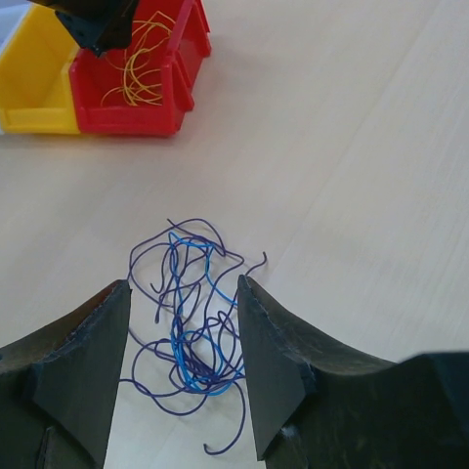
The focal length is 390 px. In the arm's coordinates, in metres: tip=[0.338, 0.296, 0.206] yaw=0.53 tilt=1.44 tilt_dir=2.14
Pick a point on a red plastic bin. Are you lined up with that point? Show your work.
Red plastic bin: at (102, 114)
Going straight down, the gripper lands at: (258, 381)
Gap right in the picture ~ -0.137 m
Gap up in the picture ~ 0.276 m
Picture right, in the arm's axes = (cos(yaw), sin(yaw)) = (cos(0.53), sin(0.53)) = (0.863, 0.506)
Picture up, in the arm's axes = (-sin(yaw), cos(yaw)) = (-0.506, 0.863)
Move = gap right * picture right + gap up * picture up = -0.137 * (0.863, 0.506) + 0.276 * (-0.506, 0.863) = (-0.258, 0.169) m
New position = tip + move = (0.338, 0.296) + (-0.258, 0.169) = (0.080, 0.465) m
Length of the move = sqrt((-0.258)**2 + 0.169**2) = 0.308 m
Lined up (within 0.02 m)? 0.308 >= 0.02, so no
